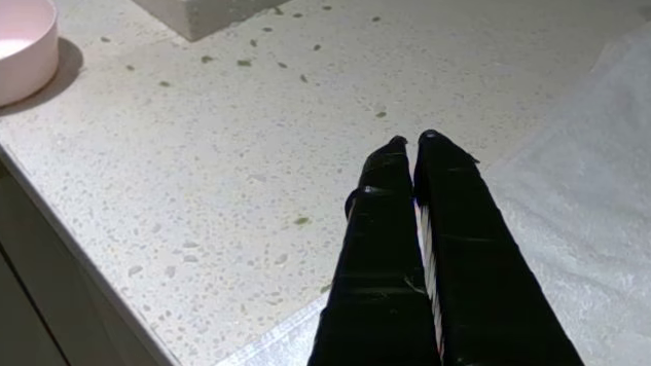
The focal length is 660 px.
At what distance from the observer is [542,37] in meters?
0.578

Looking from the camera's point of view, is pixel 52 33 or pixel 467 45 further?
pixel 467 45

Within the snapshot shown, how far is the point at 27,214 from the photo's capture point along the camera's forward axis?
60.6 centimetres

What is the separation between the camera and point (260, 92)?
1.745 ft

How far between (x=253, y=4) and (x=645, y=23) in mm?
361

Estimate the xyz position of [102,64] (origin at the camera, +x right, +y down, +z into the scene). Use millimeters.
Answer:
(-189, -100, 568)

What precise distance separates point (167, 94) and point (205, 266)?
0.185 metres

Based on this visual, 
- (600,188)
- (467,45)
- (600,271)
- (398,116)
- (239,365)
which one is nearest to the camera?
(239,365)

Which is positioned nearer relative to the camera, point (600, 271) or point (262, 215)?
point (600, 271)

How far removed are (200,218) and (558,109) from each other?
0.916 feet

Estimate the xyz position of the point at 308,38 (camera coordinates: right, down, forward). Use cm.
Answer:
(-1.7, -12.8, 58.7)

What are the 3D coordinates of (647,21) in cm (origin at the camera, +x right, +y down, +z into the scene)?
(29.5, -14.9, 59.0)

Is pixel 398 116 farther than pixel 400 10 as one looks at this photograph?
No

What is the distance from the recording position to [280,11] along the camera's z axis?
0.624 meters

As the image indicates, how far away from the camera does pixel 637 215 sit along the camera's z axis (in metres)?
0.413

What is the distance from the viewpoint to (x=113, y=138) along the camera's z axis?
0.497m

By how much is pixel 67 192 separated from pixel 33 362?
0.344m

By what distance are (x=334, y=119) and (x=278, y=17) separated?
0.162 m

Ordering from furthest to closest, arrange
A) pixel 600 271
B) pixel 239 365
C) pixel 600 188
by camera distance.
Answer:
pixel 600 188
pixel 600 271
pixel 239 365

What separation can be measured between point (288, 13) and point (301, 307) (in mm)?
343

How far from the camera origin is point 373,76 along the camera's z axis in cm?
54.1

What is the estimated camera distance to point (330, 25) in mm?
603

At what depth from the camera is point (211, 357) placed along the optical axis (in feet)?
1.179
